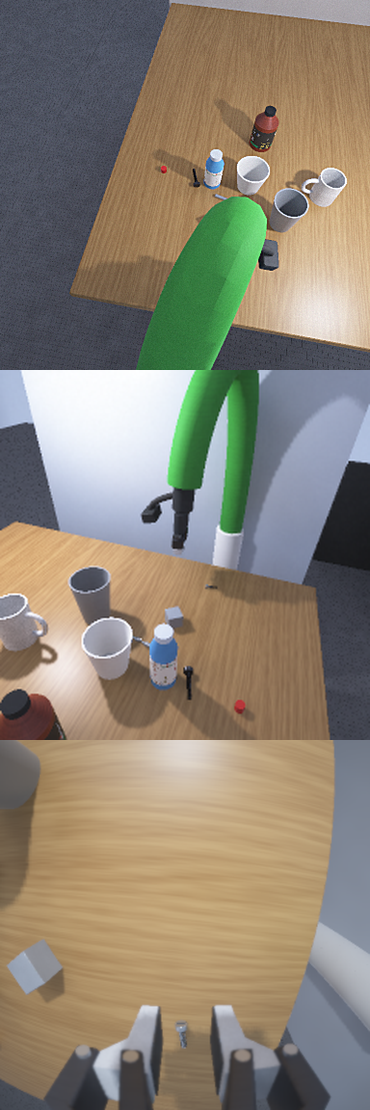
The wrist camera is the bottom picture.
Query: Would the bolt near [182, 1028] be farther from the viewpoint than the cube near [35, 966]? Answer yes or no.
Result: yes
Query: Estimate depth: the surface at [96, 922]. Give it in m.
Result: 0.181 m
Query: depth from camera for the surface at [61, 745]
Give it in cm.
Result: 13.9 cm
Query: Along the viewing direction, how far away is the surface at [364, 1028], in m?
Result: 0.281 m
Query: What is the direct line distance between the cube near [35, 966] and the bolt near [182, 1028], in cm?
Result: 13.5 cm
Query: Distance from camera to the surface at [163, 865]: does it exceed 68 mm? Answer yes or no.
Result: yes
